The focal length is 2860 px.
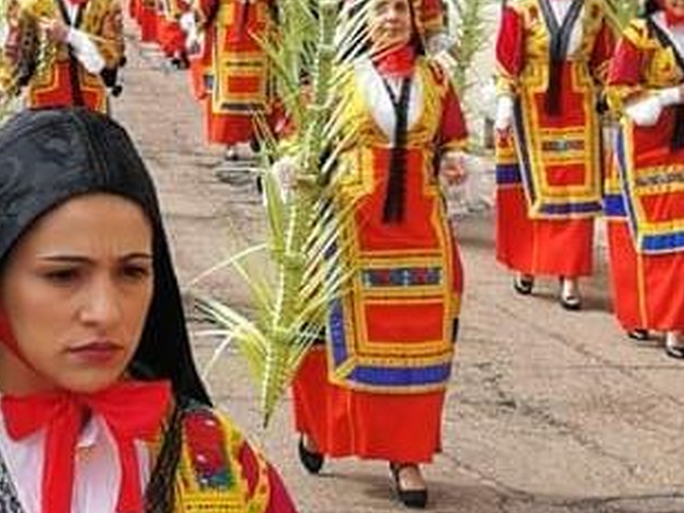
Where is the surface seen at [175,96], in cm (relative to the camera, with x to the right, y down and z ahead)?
(-140, -135, 2408)

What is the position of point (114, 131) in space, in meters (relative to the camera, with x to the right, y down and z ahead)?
(-0.27, -0.15, 3.33)

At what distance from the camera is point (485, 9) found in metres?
21.2

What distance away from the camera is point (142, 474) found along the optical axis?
3324 mm

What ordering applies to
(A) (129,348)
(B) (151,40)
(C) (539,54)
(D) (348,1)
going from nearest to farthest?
(A) (129,348), (D) (348,1), (C) (539,54), (B) (151,40)

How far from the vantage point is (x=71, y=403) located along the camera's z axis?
328 cm

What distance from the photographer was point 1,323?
3289 mm

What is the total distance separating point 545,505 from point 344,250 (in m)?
1.00

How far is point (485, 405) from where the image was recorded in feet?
34.3

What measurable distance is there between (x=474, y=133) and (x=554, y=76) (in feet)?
17.3

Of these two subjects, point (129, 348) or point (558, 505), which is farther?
point (558, 505)

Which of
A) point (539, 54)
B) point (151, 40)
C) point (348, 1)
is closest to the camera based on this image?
point (348, 1)

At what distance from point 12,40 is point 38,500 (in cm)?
1079

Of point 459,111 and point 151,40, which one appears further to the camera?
point 151,40

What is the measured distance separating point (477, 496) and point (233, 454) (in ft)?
18.3

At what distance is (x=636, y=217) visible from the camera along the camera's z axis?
38.5 ft

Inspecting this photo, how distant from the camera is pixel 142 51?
29367 mm

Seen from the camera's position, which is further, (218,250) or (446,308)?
(218,250)

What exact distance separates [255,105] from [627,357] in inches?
283

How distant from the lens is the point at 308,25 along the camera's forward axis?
8611 millimetres

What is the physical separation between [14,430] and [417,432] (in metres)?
5.61

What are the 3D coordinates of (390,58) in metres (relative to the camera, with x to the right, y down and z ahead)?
(0.15, -0.61, 8.88)

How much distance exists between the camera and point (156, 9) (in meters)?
30.0
